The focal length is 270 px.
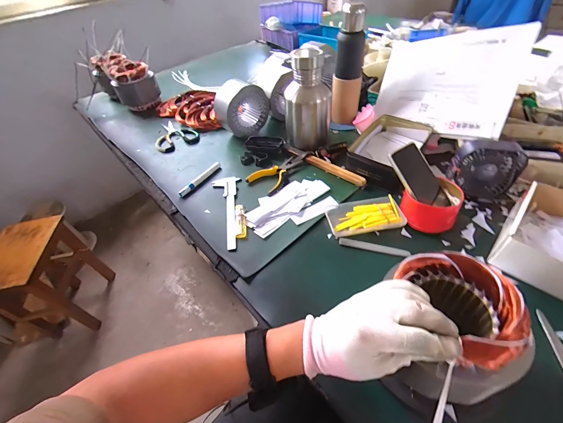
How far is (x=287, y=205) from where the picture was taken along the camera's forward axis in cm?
60.4

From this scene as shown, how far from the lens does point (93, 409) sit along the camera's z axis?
0.256 meters

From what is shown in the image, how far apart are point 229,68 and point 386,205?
3.971 feet

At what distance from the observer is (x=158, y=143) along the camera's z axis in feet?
2.787

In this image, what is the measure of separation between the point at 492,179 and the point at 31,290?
1.611 m

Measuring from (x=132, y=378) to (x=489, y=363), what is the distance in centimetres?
36.2

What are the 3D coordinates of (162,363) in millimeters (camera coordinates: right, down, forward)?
(-133, 170, 301)

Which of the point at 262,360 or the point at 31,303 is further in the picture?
the point at 31,303

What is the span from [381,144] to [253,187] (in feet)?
1.197

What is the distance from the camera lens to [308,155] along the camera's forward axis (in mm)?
707

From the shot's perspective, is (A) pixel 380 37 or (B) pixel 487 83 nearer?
(B) pixel 487 83

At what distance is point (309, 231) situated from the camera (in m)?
0.557

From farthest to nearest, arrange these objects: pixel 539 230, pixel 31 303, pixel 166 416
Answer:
1. pixel 31 303
2. pixel 539 230
3. pixel 166 416

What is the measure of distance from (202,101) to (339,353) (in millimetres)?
945

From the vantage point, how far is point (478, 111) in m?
0.622

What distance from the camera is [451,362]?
24.8cm

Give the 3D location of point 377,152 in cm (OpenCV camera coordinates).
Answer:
(25.3, -15.6, 70.5)

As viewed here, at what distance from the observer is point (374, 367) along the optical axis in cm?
26.7

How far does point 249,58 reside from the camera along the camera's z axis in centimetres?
146.8

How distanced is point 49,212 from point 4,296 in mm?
430

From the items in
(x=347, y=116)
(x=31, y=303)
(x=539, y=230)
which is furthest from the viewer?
(x=31, y=303)

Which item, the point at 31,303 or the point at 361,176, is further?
the point at 31,303

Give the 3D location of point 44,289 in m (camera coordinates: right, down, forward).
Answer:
(-0.991, 0.325, 1.120)
